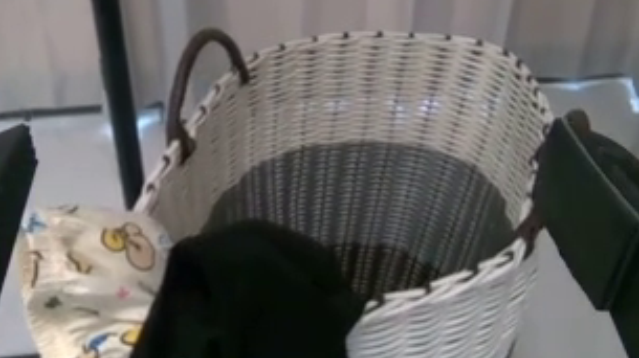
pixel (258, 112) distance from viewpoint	72 cm
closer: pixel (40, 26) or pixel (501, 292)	Pixel (501, 292)
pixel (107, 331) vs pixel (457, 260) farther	Pixel (457, 260)
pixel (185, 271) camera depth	35 cm
